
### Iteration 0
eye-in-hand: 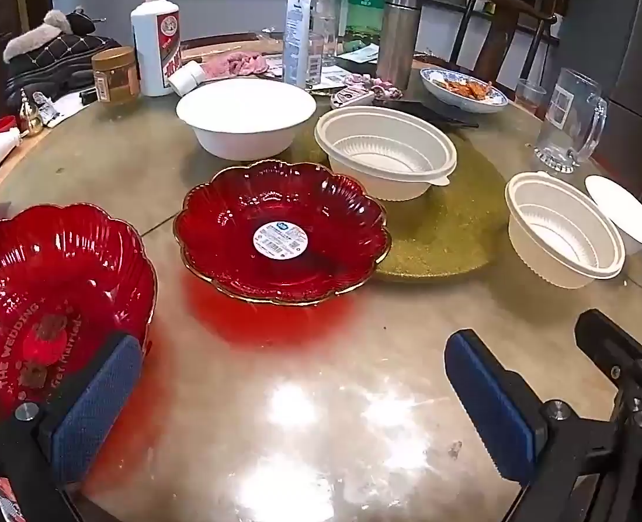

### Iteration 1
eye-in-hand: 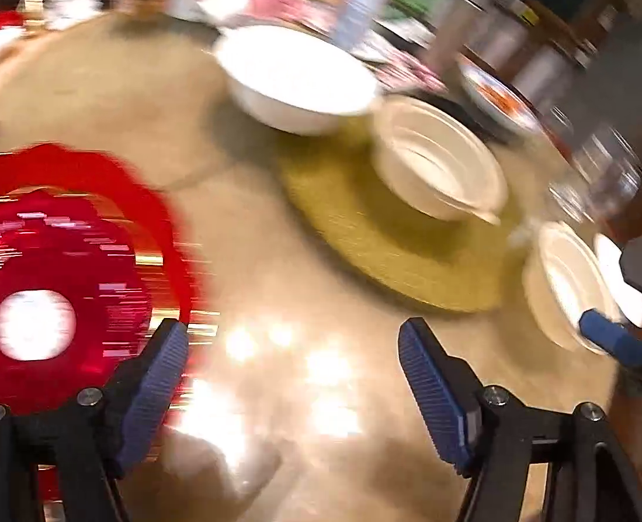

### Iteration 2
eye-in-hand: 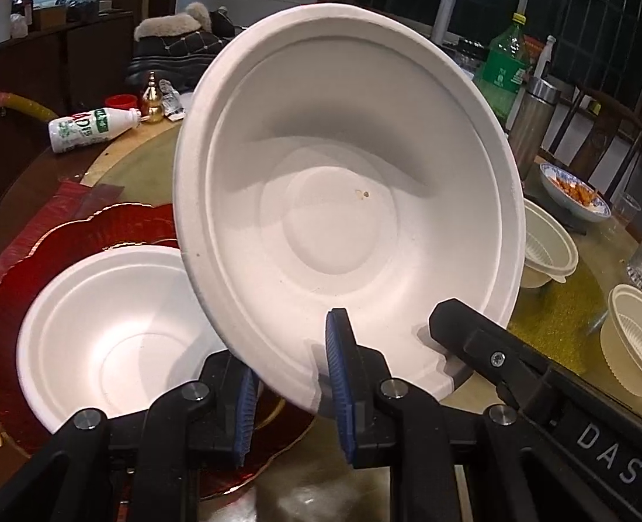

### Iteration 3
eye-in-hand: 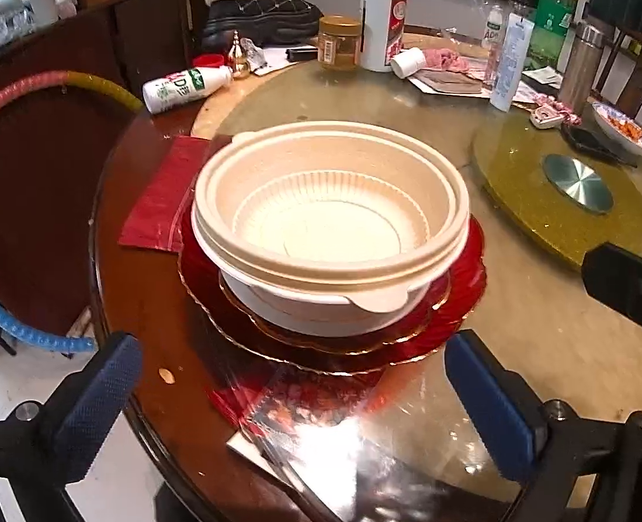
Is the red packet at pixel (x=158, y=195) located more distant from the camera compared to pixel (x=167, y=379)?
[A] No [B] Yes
[B] Yes
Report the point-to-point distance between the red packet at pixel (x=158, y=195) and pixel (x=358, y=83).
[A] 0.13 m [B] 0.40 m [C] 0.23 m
[B] 0.40 m
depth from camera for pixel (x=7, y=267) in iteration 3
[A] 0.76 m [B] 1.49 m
[A] 0.76 m
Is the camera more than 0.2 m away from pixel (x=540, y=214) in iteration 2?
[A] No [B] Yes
[B] Yes
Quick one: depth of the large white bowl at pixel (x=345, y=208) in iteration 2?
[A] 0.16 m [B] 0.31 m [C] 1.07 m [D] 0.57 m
[A] 0.16 m
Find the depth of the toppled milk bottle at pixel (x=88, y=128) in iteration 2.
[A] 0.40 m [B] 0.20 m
[A] 0.40 m
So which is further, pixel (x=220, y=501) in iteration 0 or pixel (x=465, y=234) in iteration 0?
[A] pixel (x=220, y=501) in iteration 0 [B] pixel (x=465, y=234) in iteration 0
[B] pixel (x=465, y=234) in iteration 0
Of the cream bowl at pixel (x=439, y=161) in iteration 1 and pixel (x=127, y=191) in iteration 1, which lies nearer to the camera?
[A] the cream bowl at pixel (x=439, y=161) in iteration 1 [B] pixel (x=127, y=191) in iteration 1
[B] pixel (x=127, y=191) in iteration 1
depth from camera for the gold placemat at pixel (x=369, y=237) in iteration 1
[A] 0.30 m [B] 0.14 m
[A] 0.30 m
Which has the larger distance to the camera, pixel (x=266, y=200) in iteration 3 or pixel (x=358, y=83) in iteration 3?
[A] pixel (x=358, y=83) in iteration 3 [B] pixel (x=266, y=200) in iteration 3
[A] pixel (x=358, y=83) in iteration 3
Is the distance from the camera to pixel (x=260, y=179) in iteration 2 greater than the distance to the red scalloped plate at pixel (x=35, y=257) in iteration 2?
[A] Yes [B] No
[B] No
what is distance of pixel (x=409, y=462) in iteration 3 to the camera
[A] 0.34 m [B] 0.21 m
[B] 0.21 m
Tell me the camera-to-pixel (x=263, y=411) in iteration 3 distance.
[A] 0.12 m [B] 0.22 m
[B] 0.22 m
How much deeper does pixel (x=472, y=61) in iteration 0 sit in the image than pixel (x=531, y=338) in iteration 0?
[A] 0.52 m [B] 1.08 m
[B] 1.08 m
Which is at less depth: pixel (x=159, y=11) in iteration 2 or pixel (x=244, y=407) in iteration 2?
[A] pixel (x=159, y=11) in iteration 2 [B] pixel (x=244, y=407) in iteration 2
[B] pixel (x=244, y=407) in iteration 2
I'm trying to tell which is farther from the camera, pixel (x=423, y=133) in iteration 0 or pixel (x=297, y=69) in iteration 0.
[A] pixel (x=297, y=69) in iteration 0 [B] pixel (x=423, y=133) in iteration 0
[A] pixel (x=297, y=69) in iteration 0
